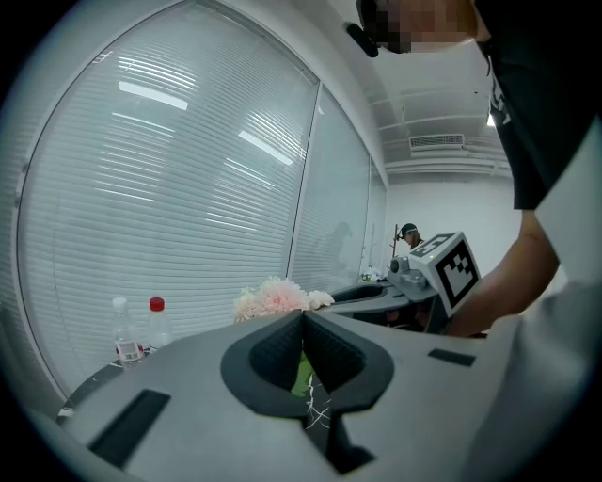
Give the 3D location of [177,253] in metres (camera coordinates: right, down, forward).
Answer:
(-0.409, 0.046, 0.381)

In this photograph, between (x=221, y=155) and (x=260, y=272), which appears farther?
(x=260, y=272)

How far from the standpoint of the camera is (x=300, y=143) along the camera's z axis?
718 millimetres

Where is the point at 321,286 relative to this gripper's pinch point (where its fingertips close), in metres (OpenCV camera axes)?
(0.137, 0.285, 0.881)

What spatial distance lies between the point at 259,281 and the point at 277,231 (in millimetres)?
258

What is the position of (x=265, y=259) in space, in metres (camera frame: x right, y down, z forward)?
(-0.165, 0.091, 0.648)

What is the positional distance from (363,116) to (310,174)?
1579 mm

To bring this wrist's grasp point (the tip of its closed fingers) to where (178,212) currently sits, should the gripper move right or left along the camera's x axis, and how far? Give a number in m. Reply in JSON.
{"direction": "left", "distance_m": 0.407}

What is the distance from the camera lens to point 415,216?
2.157 m

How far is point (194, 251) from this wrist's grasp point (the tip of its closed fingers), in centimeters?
49.1

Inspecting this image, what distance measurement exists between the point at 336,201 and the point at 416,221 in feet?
6.917

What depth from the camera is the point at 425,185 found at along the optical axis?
6.824ft

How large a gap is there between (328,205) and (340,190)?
0.218 meters

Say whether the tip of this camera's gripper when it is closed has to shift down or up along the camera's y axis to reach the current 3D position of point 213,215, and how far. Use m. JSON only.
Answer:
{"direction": "up", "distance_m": 0.143}

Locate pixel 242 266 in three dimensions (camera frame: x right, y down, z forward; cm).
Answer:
(-24.7, 11.4, 56.6)

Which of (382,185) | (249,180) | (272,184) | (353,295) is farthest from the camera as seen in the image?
(382,185)

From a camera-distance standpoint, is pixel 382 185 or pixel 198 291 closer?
pixel 198 291

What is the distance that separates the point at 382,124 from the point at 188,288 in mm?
3288

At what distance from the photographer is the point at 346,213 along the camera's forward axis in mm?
1175

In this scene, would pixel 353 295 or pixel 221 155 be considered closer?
pixel 353 295

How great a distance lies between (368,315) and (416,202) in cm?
299.4

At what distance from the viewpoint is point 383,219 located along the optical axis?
2.231 meters

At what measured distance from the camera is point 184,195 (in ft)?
1.252

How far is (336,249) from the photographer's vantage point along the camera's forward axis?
3.604 ft

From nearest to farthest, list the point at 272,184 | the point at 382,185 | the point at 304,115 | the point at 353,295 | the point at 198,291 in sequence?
the point at 353,295 < the point at 198,291 < the point at 272,184 < the point at 304,115 < the point at 382,185

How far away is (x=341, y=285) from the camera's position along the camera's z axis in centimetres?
123.5

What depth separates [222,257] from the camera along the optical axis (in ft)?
1.644
